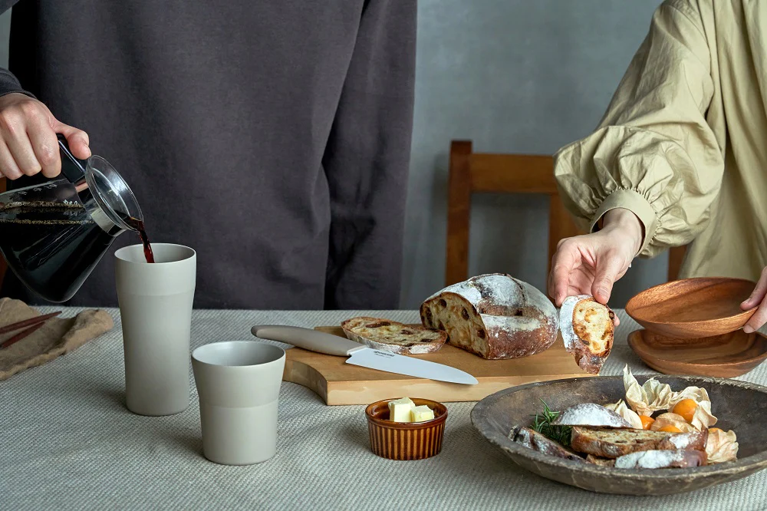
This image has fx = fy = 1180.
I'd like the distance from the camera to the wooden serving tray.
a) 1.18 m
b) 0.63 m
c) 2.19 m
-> a
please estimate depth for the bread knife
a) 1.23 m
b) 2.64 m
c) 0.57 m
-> a
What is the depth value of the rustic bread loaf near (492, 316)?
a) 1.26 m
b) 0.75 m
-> a
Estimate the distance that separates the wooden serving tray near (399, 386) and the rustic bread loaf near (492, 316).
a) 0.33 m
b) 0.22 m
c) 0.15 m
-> c
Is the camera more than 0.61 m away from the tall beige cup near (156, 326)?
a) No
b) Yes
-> b
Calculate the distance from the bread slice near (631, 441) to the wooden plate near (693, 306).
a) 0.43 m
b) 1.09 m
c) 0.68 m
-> a
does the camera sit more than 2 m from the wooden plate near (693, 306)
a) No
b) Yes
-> a
